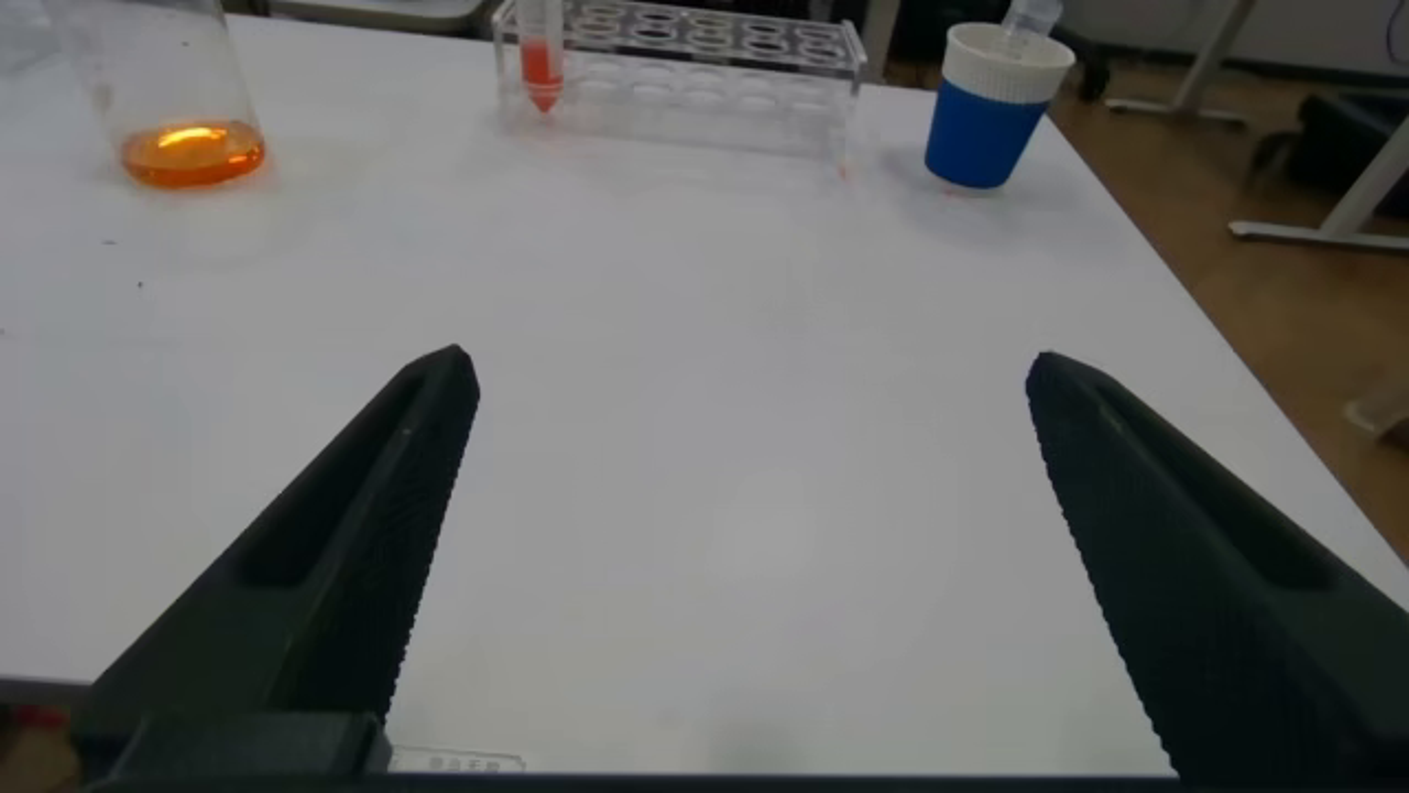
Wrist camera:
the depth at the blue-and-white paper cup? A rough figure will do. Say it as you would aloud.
Forty-three centimetres.
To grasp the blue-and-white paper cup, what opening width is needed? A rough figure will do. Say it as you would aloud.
Six centimetres.
